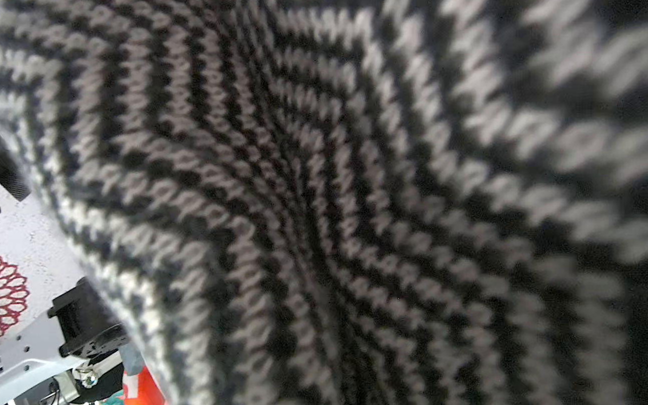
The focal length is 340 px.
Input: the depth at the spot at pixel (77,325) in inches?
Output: Approximately 13.7 in
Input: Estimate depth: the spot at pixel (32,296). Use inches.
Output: Approximately 24.9 in
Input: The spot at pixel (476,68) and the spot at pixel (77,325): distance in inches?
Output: Approximately 17.6 in
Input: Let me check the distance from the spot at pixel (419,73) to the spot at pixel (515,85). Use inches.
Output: Approximately 0.5 in
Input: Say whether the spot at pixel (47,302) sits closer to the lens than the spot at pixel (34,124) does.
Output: No
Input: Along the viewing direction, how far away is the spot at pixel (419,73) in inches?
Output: Approximately 1.9 in
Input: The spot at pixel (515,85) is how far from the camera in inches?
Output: Approximately 1.8 in
